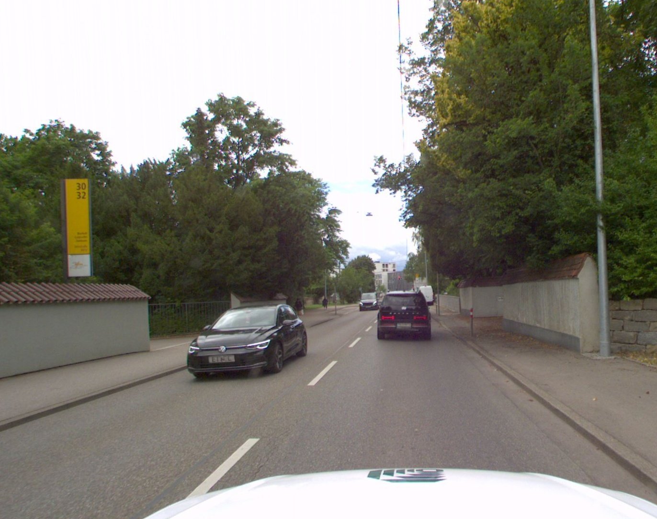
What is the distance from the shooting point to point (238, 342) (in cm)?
1011

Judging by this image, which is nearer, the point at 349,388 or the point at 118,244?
the point at 349,388

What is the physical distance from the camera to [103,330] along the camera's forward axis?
1393 centimetres

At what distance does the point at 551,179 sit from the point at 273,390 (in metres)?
8.68

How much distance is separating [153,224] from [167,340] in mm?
6394

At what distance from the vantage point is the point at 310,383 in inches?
325

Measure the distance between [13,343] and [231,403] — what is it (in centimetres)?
663

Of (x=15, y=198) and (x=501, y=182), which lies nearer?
(x=501, y=182)

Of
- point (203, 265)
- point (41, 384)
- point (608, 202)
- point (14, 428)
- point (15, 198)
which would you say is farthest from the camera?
point (203, 265)

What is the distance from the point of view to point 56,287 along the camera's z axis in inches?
512

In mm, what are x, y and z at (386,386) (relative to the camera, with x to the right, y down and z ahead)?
(1030, 2133, 7698)

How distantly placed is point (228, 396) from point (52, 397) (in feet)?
10.1

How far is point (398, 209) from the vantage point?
17.5 metres

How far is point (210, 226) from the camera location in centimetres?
2399

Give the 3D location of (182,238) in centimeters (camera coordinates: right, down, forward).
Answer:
(-701, -95, 2480)

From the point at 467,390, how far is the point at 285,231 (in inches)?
796

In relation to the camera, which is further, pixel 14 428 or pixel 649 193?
pixel 649 193

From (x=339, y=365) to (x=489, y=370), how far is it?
3263 mm

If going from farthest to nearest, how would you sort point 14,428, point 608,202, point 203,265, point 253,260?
point 253,260 → point 203,265 → point 608,202 → point 14,428

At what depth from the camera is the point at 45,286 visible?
41.8ft

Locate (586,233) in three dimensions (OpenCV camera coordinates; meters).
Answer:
(6.20, -0.64, 10.36)

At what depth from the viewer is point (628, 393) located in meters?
5.62

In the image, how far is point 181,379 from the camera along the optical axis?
10017 millimetres
